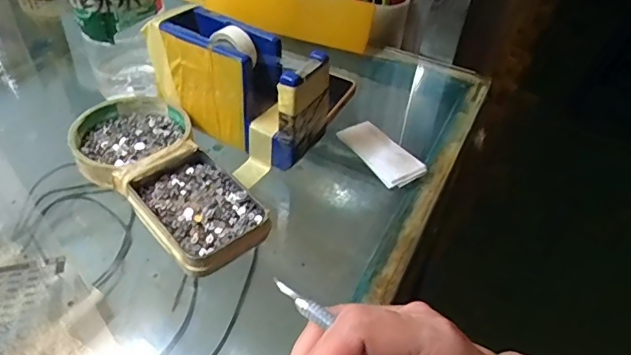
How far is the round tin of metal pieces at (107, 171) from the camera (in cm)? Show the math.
Endpoints: (79, 172), (181, 109)
Actual size ≈ 8.8 cm
Size in the image = √((181 − 79)² + (172 − 109)²) = 120 px
Focal length ≈ 480 px
Depth = focal length × actual size / size in the image = 480 × 8.8 / 120 = 35.2 cm
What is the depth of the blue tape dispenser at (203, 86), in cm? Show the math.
Endpoints: (142, 30), (278, 82)
Actual size ≈ 10.9 cm
Size in the image = √((278 − 142)² + (82 − 30)²) = 146 px
Depth = focal length × actual size / size in the image = 480 × 10.9 / 146 = 35.8 cm
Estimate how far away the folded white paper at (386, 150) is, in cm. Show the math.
Endpoints: (353, 125), (410, 182)
Actual size ≈ 6.3 cm
Size in the image = √((410 − 353)² + (182 − 125)²) = 81 px
Depth = focal length × actual size / size in the image = 480 × 6.3 / 81 = 37.3 cm
